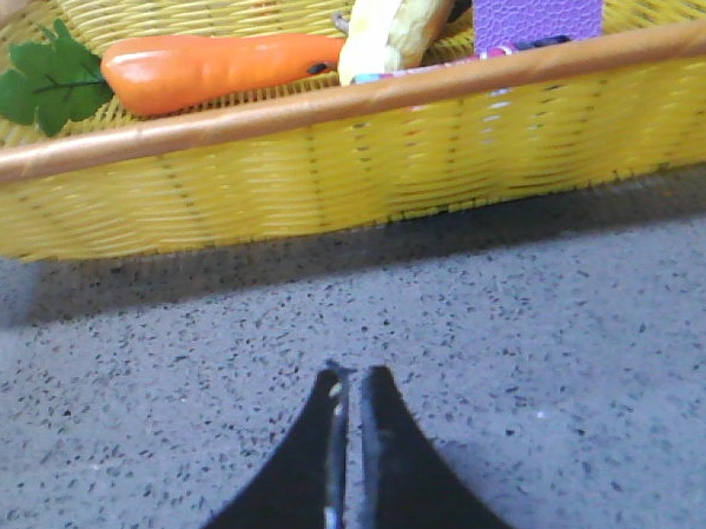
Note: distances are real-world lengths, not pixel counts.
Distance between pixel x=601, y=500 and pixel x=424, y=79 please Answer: roughly 4.6 inches
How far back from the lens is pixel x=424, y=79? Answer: Maybe 6.4 inches.
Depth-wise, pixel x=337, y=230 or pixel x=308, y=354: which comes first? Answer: Pixel x=308, y=354 is in front.
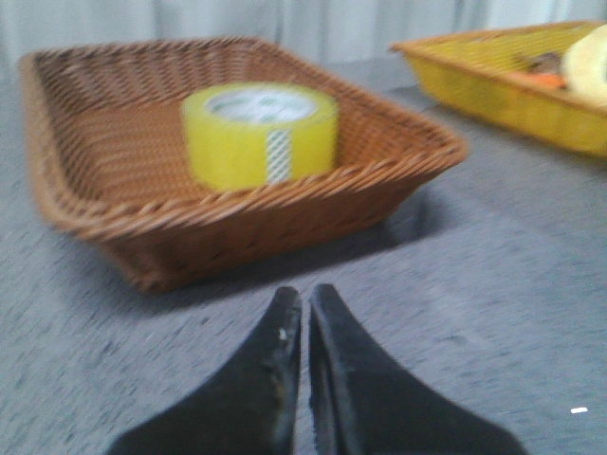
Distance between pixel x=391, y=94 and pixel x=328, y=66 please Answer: roughly 5.8 inches
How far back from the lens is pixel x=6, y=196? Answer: Maybe 13.0 inches.
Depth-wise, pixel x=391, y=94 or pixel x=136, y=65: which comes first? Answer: Pixel x=136, y=65 is in front.
